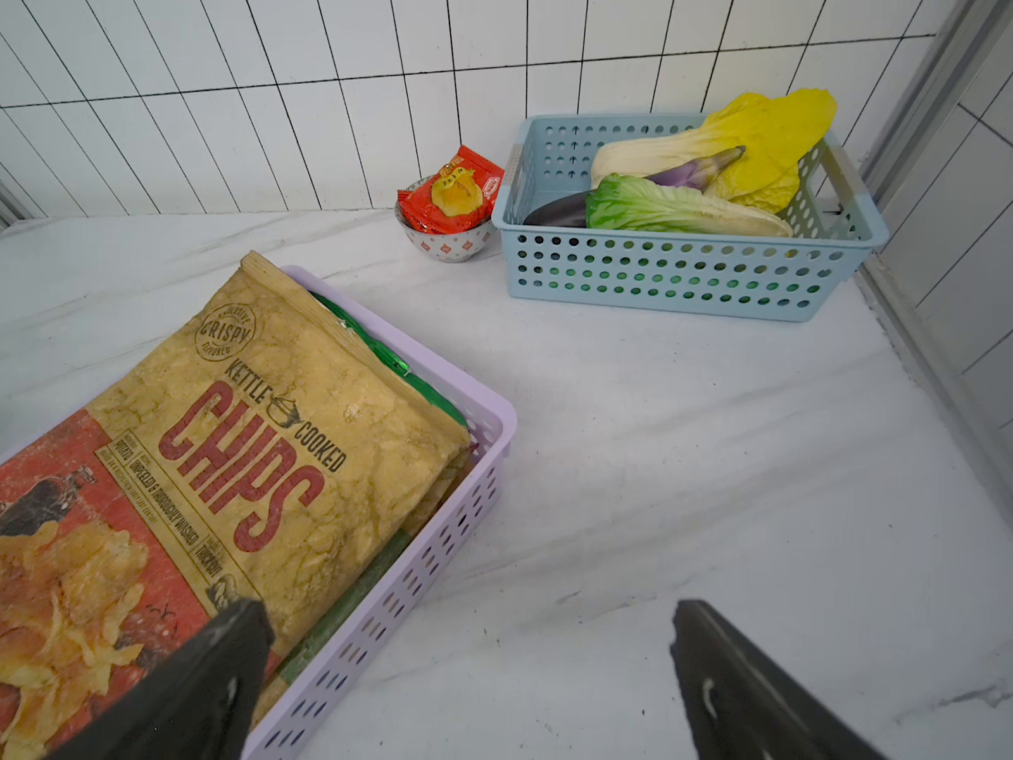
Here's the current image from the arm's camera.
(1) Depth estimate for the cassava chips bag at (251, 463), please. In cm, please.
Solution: About 25.7 centimetres
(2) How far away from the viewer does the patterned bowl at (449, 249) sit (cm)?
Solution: About 43.2 centimetres
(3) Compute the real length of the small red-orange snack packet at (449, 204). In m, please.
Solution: About 0.114 metres
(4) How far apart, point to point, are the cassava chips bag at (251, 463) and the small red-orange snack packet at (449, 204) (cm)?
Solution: About 31.1 centimetres
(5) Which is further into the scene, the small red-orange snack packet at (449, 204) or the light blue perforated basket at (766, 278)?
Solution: The small red-orange snack packet
